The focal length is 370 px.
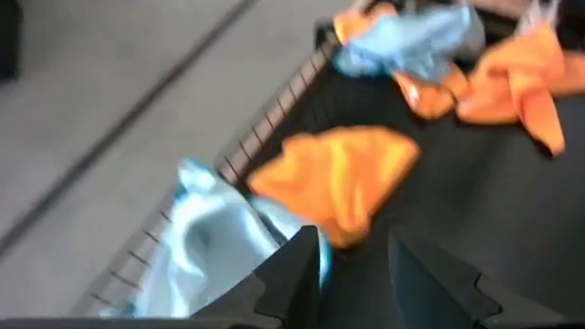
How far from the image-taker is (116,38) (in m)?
2.182

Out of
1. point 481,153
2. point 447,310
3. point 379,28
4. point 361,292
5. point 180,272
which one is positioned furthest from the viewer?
point 379,28

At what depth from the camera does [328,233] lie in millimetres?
515

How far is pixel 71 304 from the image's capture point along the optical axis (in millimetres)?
1412

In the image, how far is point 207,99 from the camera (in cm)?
186.7

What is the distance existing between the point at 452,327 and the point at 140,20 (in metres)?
2.520

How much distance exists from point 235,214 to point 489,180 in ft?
1.307

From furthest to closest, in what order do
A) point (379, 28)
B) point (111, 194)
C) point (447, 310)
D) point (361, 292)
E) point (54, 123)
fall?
1. point (54, 123)
2. point (111, 194)
3. point (379, 28)
4. point (361, 292)
5. point (447, 310)

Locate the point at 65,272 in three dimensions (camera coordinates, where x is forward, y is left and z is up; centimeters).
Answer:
(148.4, 87.3, -41.8)

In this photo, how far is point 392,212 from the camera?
1.825ft

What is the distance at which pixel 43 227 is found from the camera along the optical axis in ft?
5.257

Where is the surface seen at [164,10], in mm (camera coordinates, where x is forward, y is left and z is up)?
(2273, 748, 905)

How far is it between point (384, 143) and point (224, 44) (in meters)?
1.692

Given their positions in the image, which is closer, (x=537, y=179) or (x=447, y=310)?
(x=447, y=310)

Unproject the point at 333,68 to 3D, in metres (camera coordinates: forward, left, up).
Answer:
(0.712, -0.079, 0.184)

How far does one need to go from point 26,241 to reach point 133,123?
659 millimetres

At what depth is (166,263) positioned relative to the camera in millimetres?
443

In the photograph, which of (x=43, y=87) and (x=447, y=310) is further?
(x=43, y=87)

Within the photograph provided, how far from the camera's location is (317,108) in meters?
0.671

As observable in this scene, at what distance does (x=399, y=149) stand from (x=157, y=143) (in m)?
1.432

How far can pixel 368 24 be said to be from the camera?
2.314 feet

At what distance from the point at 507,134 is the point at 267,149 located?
1.326ft

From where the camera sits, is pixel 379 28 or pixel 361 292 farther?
pixel 379 28
